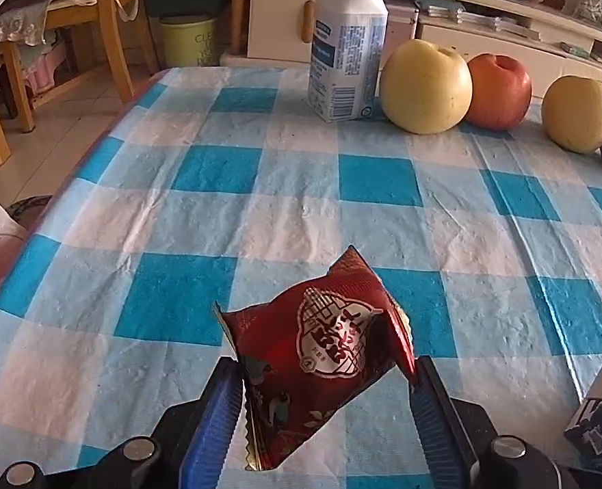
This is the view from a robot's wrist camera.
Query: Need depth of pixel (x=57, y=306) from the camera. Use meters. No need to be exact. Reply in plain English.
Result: The estimated depth of pixel (x=57, y=306) from the camera is 0.20 meters.
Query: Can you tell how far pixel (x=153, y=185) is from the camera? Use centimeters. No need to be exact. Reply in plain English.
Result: In camera coordinates, pixel (x=153, y=185) has a depth of 27 centimeters.
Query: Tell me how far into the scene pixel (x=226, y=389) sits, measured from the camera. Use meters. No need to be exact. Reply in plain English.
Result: The estimated depth of pixel (x=226, y=389) from the camera is 0.10 meters.
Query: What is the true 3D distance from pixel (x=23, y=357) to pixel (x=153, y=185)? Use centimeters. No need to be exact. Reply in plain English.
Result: The Euclidean distance from pixel (x=23, y=357) to pixel (x=153, y=185) measures 14 centimeters.
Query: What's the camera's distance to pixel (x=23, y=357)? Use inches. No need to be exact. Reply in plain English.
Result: The distance between the lens and pixel (x=23, y=357) is 7 inches.
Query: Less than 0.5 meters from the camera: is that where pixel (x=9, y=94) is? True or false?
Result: false
